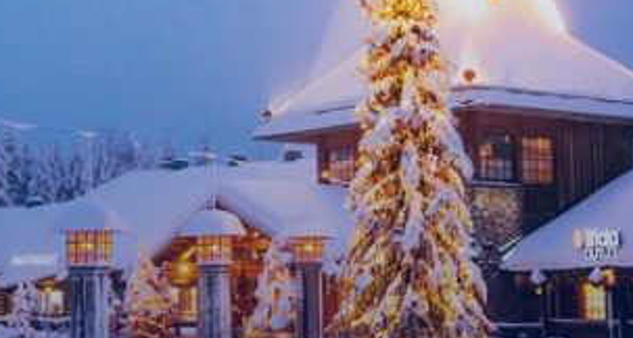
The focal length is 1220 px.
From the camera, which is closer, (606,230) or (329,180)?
(606,230)

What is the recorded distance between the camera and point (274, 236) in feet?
122

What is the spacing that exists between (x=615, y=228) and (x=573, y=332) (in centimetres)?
365

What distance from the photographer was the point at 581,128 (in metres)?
40.3

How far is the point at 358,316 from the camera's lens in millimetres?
24470

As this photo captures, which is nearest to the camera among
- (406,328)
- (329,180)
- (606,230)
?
(406,328)

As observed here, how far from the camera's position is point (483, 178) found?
37.9 meters

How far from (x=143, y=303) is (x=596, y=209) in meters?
14.1

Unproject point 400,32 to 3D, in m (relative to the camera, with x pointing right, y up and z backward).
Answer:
(1.64, 2.70, -24.37)

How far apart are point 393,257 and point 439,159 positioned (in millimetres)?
2105

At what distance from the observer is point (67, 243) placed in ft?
69.8

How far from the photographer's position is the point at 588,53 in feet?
140

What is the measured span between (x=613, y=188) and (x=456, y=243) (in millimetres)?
17164

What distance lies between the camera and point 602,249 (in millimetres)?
34447

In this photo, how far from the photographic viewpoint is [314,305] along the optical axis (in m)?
31.5

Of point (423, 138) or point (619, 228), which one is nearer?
point (423, 138)

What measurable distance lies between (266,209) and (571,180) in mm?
9871

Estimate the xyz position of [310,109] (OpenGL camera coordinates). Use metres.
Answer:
(-0.22, 1.99, -40.97)

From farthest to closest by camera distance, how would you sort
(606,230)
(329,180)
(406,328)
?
(329,180) > (606,230) > (406,328)

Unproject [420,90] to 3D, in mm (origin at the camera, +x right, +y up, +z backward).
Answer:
(2027, 1530, -24162)

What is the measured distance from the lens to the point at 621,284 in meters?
35.5

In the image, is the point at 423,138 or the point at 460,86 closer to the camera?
the point at 423,138

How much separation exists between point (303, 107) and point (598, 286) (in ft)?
38.0
